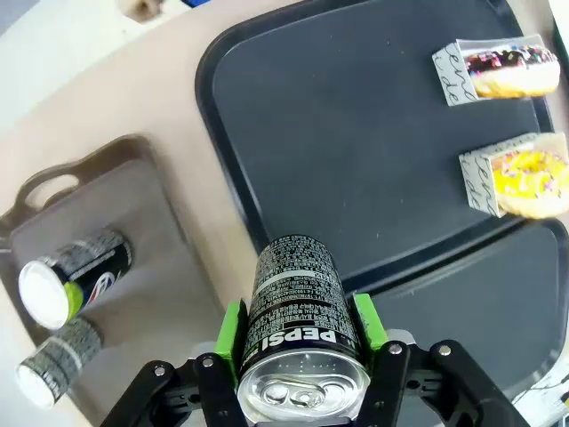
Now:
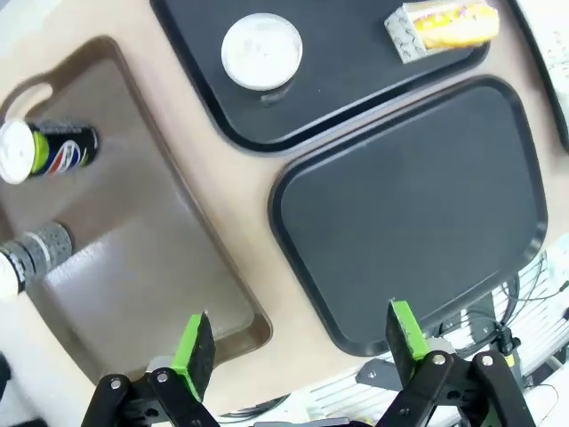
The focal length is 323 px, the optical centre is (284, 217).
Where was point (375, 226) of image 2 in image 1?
hidden
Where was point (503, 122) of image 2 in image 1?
[550, 263]
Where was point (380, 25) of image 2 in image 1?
[458, 163]
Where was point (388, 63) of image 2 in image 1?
[456, 209]
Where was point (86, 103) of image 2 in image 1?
[118, 207]
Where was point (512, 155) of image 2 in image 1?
[549, 293]
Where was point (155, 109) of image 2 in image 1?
[198, 232]
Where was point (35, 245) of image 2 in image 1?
[66, 356]
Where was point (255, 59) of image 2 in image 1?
hidden
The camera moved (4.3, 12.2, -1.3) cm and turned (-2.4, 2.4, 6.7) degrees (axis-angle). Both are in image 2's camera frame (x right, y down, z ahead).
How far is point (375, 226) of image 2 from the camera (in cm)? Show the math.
Same point in image 1: hidden, so can't triangulate
Depth ≈ 34.2 cm
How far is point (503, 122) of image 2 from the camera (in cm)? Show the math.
Same point in image 1: (550, 263)
Lens distortion: too large to triangulate
Depth ≈ 31.8 cm
